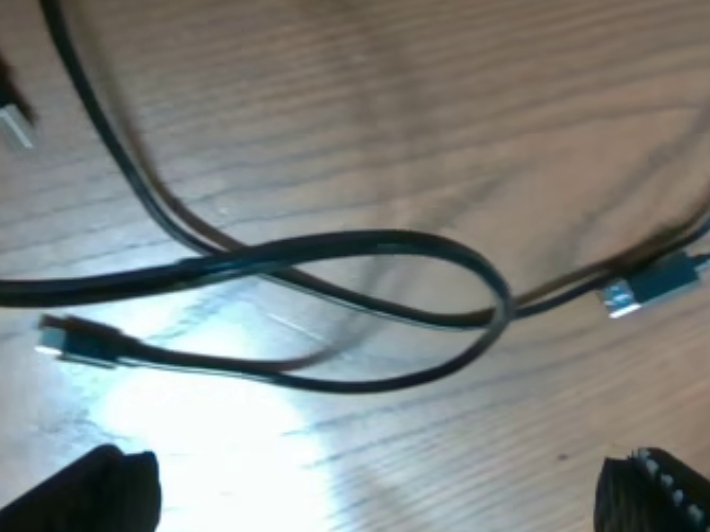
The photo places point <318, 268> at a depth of 24.8 centimeters.
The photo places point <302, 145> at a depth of 23.5 centimeters.
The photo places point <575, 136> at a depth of 26.5 centimeters.
